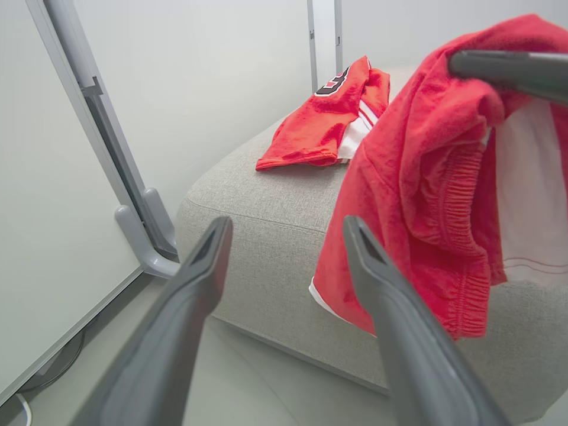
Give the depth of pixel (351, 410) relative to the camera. around 47.6 cm
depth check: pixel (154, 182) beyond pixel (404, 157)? yes
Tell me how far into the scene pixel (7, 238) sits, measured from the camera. around 47.8 cm
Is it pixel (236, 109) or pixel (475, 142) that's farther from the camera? pixel (236, 109)
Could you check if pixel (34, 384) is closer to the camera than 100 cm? yes
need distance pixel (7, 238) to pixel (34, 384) around 32.2 cm
